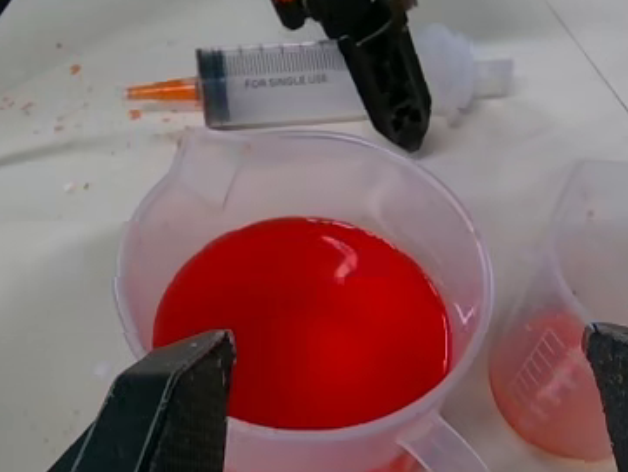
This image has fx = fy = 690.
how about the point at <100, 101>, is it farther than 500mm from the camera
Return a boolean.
false
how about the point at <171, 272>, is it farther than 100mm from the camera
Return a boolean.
true
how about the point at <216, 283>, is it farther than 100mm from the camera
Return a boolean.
true
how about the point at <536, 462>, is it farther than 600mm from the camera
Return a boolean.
false
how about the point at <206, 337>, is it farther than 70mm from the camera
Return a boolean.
true
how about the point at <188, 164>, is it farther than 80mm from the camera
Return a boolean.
true
